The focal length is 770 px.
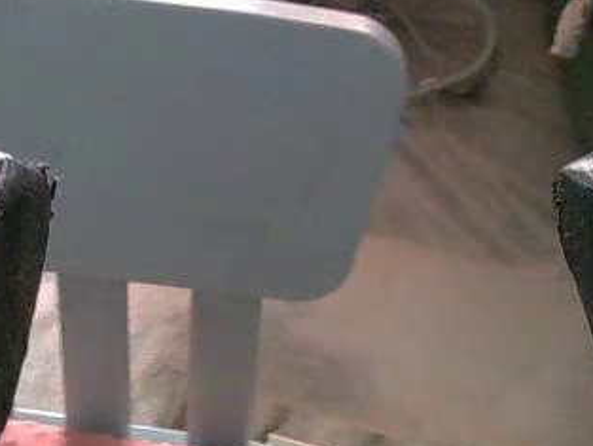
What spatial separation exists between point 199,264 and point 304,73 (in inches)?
5.63

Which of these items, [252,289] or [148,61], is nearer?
[148,61]

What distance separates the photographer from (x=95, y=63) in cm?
41.8

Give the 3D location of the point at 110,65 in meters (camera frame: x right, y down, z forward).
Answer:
(-0.101, -0.086, 0.418)

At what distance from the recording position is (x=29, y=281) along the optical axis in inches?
3.97

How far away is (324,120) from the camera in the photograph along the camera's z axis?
42.8 centimetres

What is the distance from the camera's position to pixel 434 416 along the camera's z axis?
3.302 ft

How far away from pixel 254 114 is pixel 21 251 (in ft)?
1.133

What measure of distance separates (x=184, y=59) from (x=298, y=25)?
64 mm

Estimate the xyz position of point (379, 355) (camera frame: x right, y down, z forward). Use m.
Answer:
(0.107, 0.170, 1.062)

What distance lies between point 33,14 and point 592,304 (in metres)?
0.373

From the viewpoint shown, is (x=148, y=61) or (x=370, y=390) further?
(x=370, y=390)

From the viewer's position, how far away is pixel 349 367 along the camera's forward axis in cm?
104.9

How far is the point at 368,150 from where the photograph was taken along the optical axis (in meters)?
0.436

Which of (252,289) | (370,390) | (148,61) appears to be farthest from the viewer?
(370,390)

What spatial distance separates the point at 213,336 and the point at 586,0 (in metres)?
0.906

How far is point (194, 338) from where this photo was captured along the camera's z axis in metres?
0.524

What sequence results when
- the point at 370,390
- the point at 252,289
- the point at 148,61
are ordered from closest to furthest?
1. the point at 148,61
2. the point at 252,289
3. the point at 370,390

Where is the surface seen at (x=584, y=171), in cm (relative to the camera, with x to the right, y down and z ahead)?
(3.6, -0.7, 9.9)

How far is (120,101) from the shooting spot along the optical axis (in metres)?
0.429

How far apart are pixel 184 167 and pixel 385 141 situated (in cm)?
11.5

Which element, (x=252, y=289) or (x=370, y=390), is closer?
(x=252, y=289)

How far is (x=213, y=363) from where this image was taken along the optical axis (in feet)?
1.748
